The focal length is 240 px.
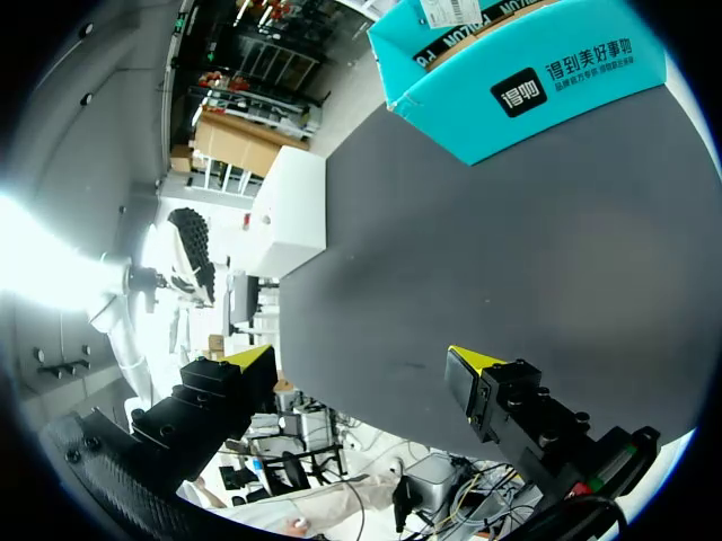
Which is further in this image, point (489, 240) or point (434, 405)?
point (434, 405)

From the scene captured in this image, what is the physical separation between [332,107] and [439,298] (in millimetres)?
3323

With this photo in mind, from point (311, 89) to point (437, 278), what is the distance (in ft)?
16.21

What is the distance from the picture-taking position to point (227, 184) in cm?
445.1

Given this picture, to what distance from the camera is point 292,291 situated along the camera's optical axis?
0.77 metres

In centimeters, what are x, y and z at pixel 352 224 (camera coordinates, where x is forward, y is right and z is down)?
(52.2, -2.3, -9.0)

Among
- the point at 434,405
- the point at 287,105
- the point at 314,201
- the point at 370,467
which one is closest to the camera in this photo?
the point at 434,405

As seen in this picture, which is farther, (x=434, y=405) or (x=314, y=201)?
(x=314, y=201)

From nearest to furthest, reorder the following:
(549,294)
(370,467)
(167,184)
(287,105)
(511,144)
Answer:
1. (549,294)
2. (511,144)
3. (370,467)
4. (287,105)
5. (167,184)

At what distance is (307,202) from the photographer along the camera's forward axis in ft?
1.99

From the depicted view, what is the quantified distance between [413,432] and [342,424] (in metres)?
1.79

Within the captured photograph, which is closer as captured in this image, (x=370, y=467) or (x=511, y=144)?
(x=511, y=144)

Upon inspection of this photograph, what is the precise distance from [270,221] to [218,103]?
3.02 meters

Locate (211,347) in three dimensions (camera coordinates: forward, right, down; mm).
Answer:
(3289, -2559, 1389)

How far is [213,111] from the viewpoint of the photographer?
2.29 metres

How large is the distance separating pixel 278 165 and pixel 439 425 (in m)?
0.73

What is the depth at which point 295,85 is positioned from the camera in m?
3.62

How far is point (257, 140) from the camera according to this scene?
2.86m

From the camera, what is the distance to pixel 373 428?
1.42 meters

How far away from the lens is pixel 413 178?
38.5 cm

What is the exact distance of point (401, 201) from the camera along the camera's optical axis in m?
0.41

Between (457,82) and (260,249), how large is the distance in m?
0.77

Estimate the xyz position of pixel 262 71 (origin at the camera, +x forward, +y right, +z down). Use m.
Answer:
(3.101, -1.903, -3.685)
